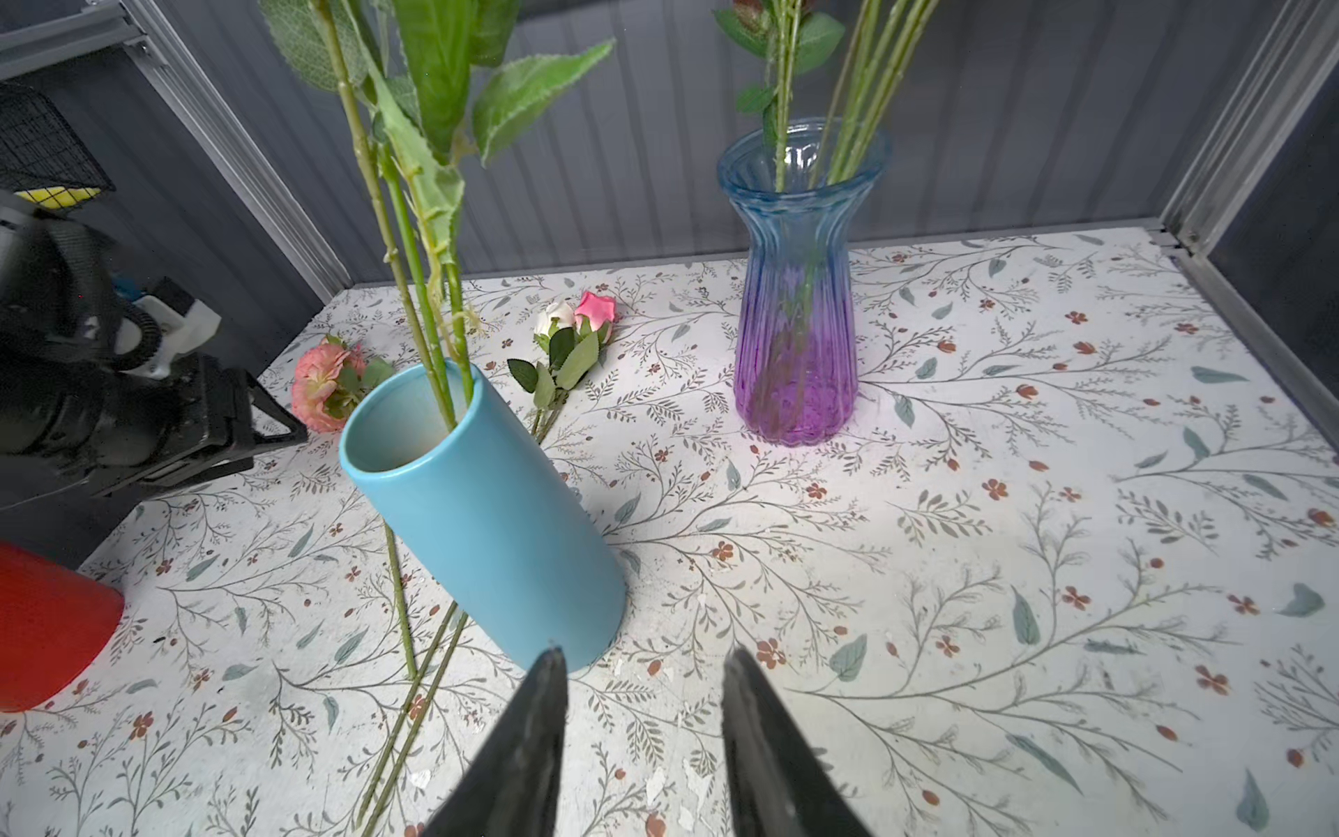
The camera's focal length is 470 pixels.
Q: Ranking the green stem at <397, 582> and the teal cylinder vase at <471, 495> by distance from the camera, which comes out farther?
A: the green stem
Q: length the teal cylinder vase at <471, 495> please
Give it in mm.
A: 216 mm
